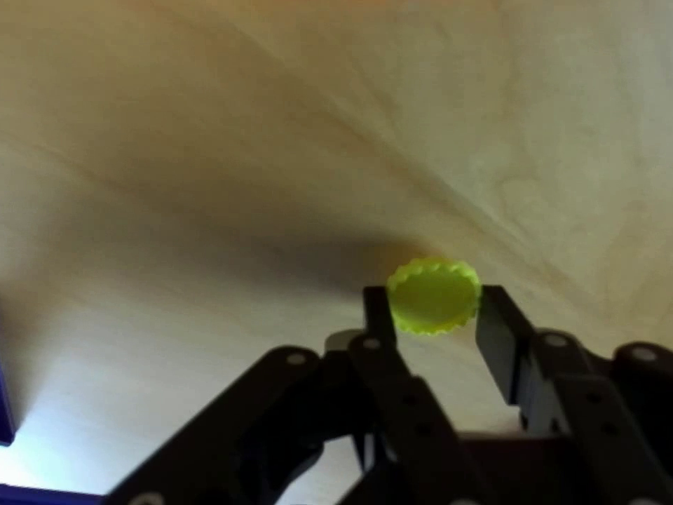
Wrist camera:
**Question:** Camera-to-spot at pixel (182, 410) range? (in cm) Roughly is fine. Write numbers in words.
**Answer:** Twenty-three centimetres

**Question:** Find the distance between the yellow disc @ (433, 297) and the camera. (in cm) Roughly is fine. Write numbers in words.
**Answer:** Sixteen centimetres

**Question:** What's the z-distance of the spot at pixel (187, 171) from the camera? (in cm) Roughly is fine. Write numbers in words.
**Answer:** Fifteen centimetres

**Question:** Can you tell how far the spot at pixel (521, 177) is from the camera? (in cm) Roughly is fine. Write numbers in words.
**Answer:** Fifteen centimetres

**Question:** In this picture, how far from the camera is the spot at pixel (112, 336)? (in cm) Roughly is fine. Write numbers in words.
**Answer:** Twenty centimetres

